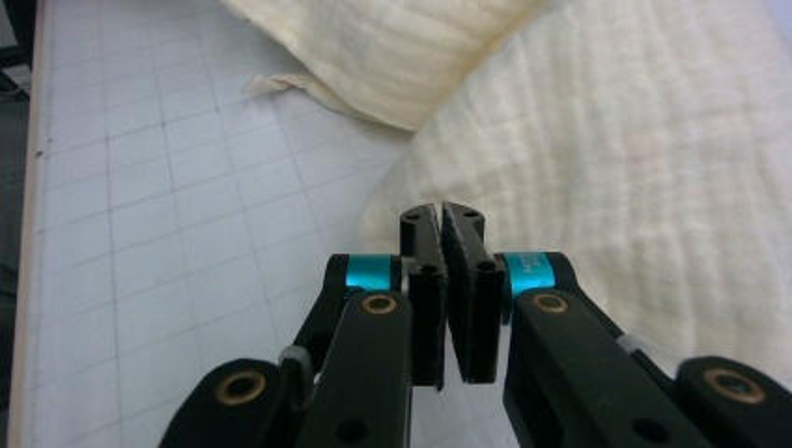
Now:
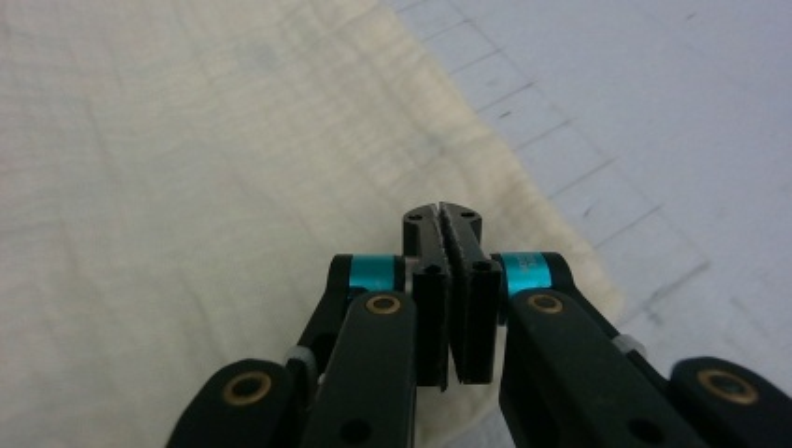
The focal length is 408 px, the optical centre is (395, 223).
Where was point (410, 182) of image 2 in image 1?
[595, 265]
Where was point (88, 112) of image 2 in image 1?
[292, 158]
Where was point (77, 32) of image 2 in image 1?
[277, 84]
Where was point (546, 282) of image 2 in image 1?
on the gripper
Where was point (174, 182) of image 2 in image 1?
[377, 234]
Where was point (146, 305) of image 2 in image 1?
hidden
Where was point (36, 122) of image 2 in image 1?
[247, 161]
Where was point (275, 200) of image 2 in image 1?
hidden
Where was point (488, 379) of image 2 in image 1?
on the gripper
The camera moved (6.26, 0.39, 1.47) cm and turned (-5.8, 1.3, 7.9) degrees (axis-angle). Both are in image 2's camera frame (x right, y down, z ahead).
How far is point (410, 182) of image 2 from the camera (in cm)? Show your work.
Match in image 1: (595, 265)
Lens distortion: small
With the camera's turn undone = (595, 265) rotated by (5.8, -1.3, -7.9) degrees = (584, 197)
Disparity in x = 584 - 410 = 174 px
Pixels from centre = 584 - 395 = 189 px
Depth = (focal length * move right - pixels from centre * move ahead) / disparity = (408 * 6.26 - 189 * 1.47) / 174 = (2554.08 - 277.83) / 174 = 2276.25 / 174 = 13.1 cm
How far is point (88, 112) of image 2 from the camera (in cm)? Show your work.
Match in image 1: (292, 158)
Lens distortion: small
With the camera's turn undone = (292, 158) rotated by (5.8, -1.3, -7.9) degrees = (269, 130)
Disparity in x = 269 - 88 = 181 px
Pixels from centre = 269 - 395 = -126 px
Depth = (focal length * move right - pixels from centre * move ahead) / disparity = (408 * 6.26 - (-126) * 1.47) / 181 = (2554.08 - (-185.22)) / 181 = 2739.3 / 181 = 15.1 cm
